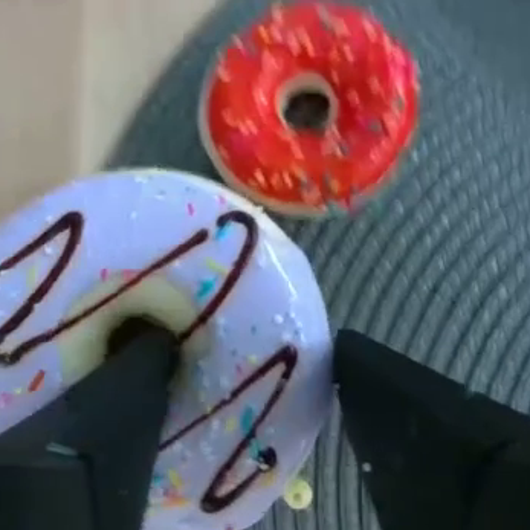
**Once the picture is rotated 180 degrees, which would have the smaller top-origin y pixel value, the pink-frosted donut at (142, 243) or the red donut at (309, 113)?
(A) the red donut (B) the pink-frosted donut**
B

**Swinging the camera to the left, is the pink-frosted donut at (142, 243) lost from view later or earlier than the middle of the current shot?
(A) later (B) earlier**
A

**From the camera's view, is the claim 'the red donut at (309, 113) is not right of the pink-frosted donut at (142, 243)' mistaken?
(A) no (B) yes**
B

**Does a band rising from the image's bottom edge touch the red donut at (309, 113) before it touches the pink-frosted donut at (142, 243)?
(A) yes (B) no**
B

